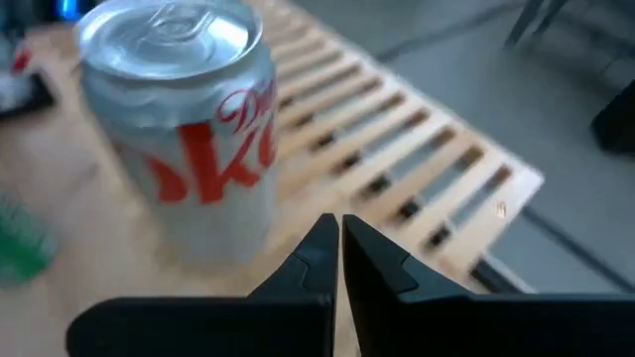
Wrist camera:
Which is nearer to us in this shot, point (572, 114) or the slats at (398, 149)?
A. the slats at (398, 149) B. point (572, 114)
A
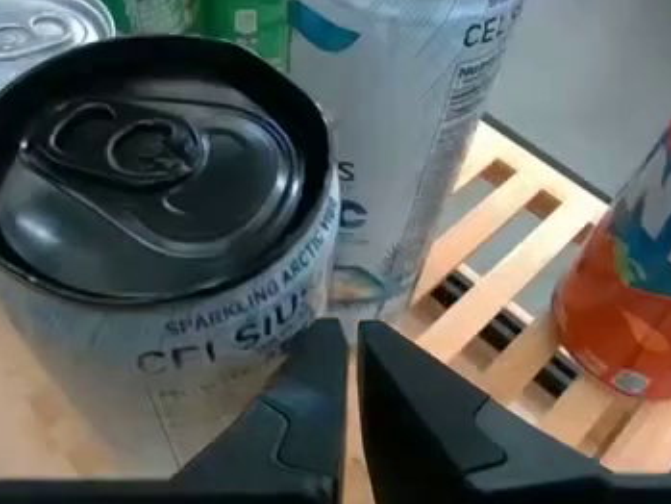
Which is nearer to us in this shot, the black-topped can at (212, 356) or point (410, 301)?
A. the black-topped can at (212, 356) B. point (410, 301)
A
